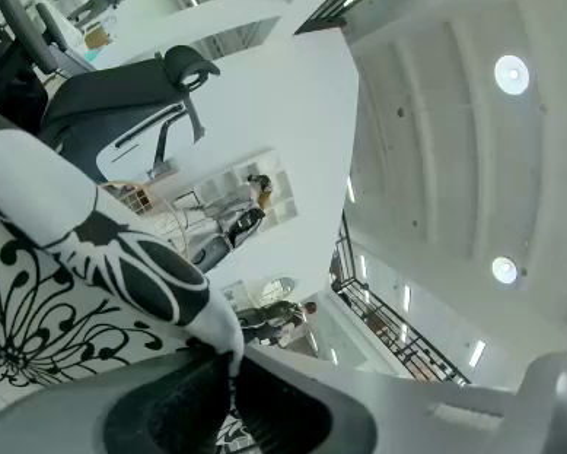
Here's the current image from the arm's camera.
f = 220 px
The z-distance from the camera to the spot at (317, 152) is 305 centimeters.
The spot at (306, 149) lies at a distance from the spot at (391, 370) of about 407 centimeters.
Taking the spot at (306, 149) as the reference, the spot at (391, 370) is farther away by 63 centimeters.
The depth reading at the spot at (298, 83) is 271 centimeters.
